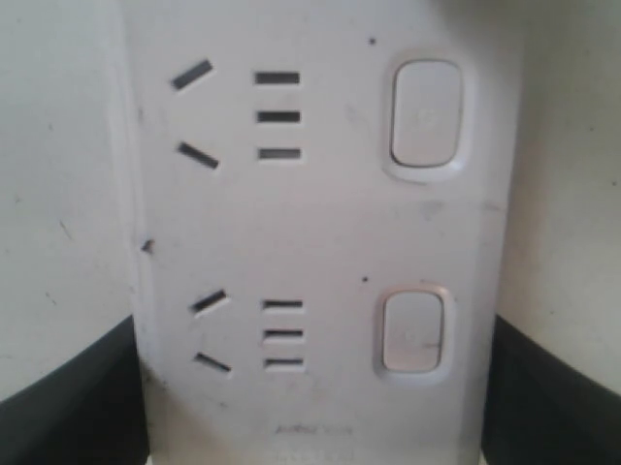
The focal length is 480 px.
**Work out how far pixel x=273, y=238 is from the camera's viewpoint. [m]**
0.072 m

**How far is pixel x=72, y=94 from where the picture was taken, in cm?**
11.3 cm

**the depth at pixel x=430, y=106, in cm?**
6.7 cm

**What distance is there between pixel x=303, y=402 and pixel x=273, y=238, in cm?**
2.6 cm

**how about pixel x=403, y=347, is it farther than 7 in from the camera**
no

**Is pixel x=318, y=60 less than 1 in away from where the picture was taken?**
no

